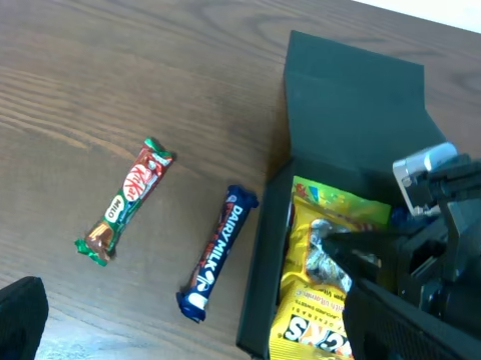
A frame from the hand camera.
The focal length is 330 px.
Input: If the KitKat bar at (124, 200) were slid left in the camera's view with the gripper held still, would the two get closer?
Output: no
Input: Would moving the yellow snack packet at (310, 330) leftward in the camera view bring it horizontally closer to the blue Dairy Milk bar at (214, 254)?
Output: yes
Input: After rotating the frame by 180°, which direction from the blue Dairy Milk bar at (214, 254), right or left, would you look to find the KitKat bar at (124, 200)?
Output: right
